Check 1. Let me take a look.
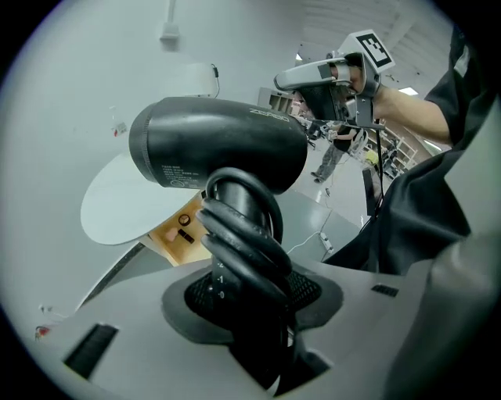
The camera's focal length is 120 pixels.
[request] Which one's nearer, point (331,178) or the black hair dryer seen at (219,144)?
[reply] I'd say the black hair dryer seen at (219,144).
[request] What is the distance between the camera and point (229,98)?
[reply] Depth: 76cm.
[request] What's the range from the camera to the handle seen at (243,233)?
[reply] 7cm, roughly.
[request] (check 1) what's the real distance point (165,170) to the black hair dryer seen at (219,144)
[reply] Roughly 5cm in a straight line.
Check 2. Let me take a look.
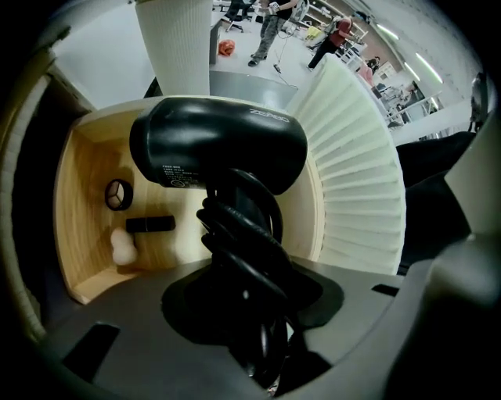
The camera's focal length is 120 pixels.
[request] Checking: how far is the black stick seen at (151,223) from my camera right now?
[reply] 14cm, roughly.
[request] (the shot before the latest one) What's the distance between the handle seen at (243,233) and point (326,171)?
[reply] roughly 224cm
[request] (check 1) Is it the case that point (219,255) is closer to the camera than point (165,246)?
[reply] yes
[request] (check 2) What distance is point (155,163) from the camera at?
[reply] Close to 8cm.
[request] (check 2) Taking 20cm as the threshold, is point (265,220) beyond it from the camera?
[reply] no
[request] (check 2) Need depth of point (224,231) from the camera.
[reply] Somewhere near 8cm.
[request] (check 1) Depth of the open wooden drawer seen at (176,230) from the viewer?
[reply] I'd estimate 42cm.
